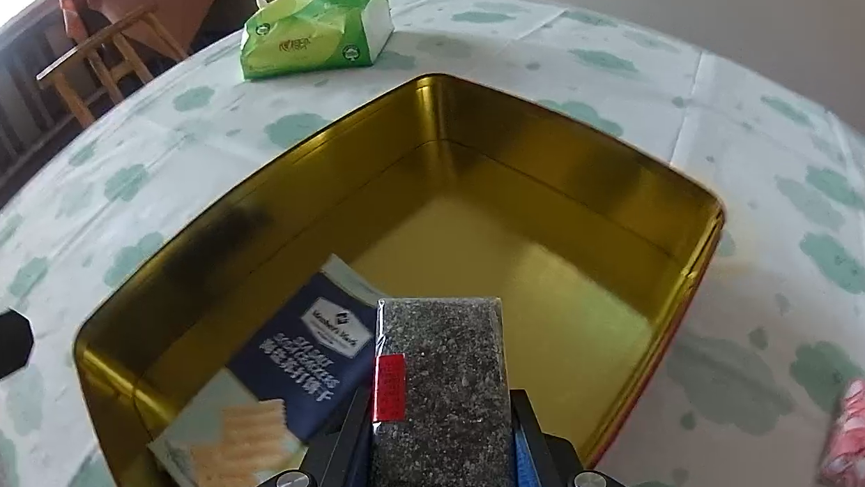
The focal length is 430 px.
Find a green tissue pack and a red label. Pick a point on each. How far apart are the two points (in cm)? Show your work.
Green tissue pack: at (316, 28), depth ≈ 31.9 cm
Red label: at (389, 388), depth ≈ 10.8 cm
Difference across the image ≈ 27.3 cm
Depth difference = 31.9 - 10.8 = 21.1 cm
Straight-line distance = √(difference across the image² + depth difference²) = √(27.3² + 21.1²) = 34.5 cm
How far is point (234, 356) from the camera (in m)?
0.164
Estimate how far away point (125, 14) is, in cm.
127.4
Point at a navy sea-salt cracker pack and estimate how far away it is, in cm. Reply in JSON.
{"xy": [297, 367], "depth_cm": 15.9}
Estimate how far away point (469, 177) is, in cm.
24.0
